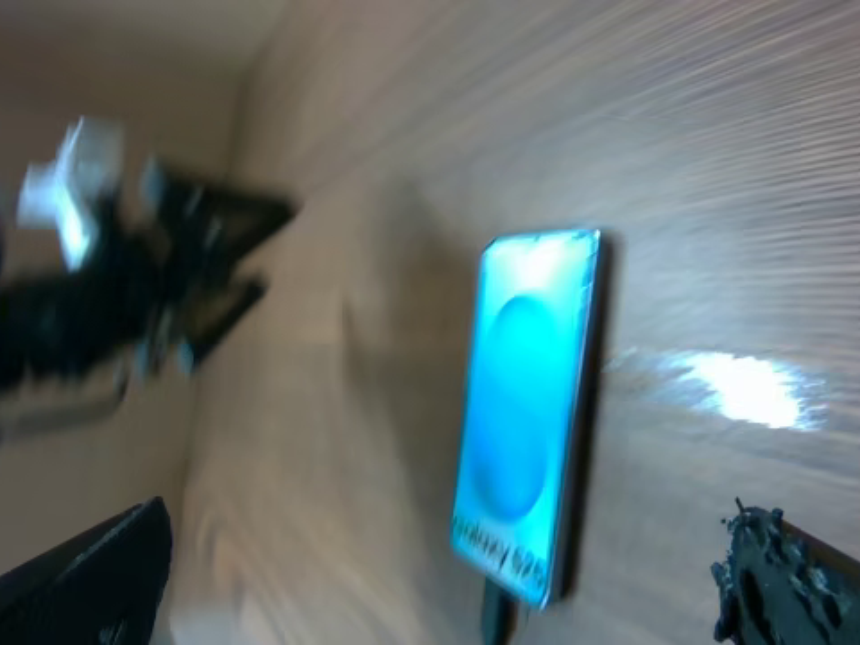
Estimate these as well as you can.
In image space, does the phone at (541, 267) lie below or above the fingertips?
above
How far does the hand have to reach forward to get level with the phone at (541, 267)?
14.9 centimetres
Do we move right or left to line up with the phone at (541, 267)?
right
